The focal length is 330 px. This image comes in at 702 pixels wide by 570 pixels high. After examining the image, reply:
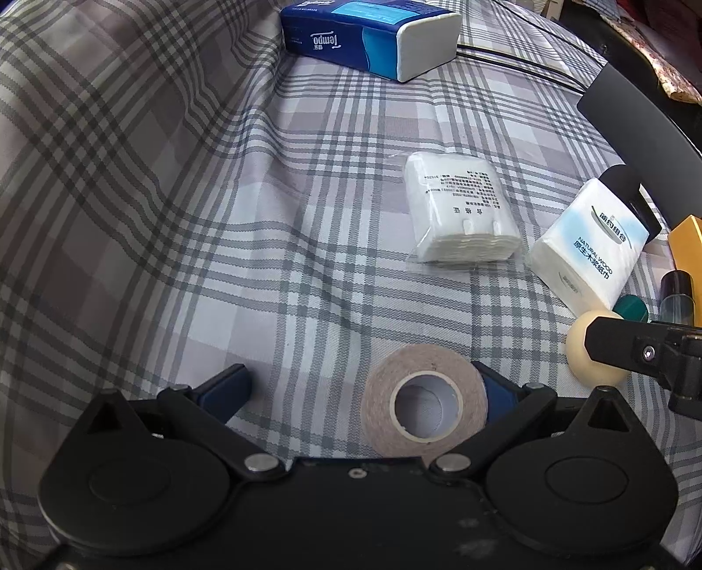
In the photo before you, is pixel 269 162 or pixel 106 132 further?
pixel 269 162

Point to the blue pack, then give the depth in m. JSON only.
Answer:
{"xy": [368, 37], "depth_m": 0.217}

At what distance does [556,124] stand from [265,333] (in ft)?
0.926

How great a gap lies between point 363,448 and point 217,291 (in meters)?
0.108

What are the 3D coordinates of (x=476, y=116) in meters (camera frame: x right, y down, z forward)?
(0.091, -0.135, 0.221)

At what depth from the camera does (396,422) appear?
0.111 meters

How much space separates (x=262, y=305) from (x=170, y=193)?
0.329ft

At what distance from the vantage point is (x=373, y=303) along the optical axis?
157mm

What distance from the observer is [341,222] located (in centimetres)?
17.9

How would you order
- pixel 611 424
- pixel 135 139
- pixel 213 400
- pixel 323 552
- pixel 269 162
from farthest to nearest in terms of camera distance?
pixel 269 162 → pixel 135 139 → pixel 213 400 → pixel 611 424 → pixel 323 552

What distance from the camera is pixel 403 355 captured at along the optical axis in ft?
0.404

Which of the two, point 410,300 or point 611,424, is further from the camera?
point 410,300

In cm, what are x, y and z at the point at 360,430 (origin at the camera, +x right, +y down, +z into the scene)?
(0.0, 6.1, 13.1)

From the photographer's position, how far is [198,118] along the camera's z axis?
0.619 ft

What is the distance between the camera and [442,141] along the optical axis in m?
0.208

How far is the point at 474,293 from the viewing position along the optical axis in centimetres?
15.7

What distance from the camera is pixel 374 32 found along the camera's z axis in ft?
0.689

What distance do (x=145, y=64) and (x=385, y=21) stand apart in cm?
18.5
